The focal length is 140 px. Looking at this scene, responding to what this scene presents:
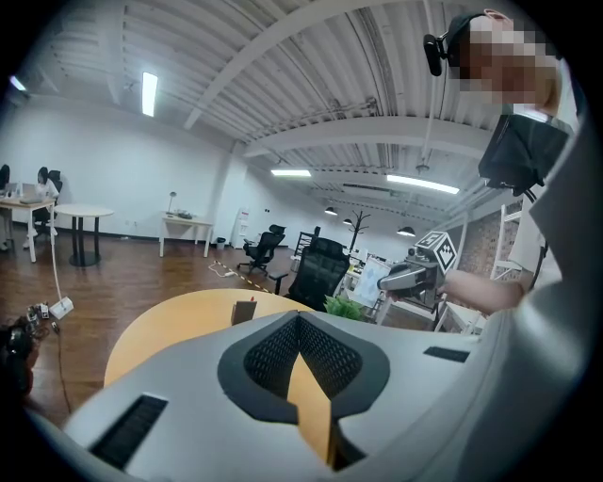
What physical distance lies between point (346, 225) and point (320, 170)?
2.248m

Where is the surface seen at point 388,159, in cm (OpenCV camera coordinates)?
(190.7, -159.5, 244.4)

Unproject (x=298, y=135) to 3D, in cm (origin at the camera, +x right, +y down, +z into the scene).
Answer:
(2.0, -186.9, 230.0)

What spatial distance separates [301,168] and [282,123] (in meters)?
1.078

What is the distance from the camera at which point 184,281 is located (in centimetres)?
173.7

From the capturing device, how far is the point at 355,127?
5.494ft

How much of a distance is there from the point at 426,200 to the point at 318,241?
4.223 metres

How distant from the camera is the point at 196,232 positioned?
3.268 m

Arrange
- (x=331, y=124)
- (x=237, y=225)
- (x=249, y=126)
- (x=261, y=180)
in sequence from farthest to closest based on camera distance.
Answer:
1. (x=261, y=180)
2. (x=237, y=225)
3. (x=249, y=126)
4. (x=331, y=124)

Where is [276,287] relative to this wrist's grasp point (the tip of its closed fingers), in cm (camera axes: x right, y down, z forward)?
(-20.3, 43.6, 117.2)

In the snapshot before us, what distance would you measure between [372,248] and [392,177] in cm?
344.9

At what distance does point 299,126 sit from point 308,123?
0.230m

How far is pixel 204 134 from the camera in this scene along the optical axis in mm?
2618

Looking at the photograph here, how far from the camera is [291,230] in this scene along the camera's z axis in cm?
618.7

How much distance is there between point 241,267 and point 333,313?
9.019 feet

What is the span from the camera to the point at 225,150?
3.194 meters

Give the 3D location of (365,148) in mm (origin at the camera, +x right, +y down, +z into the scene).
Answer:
(1341, -1734, 2381)

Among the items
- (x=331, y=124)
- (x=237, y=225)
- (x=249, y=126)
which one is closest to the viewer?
(x=331, y=124)

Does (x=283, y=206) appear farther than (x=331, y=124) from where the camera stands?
Yes

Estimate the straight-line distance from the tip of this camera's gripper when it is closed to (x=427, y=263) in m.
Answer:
0.294

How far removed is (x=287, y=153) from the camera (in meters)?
3.656

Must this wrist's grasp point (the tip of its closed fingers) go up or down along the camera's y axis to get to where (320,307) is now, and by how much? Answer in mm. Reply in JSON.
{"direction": "down", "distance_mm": 681}

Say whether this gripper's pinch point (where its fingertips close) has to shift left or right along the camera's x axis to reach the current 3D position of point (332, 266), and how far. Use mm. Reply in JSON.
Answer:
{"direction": "right", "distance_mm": 346}

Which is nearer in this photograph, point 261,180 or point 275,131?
point 275,131

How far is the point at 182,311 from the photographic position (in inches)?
19.38

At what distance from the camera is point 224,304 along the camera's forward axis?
654 mm
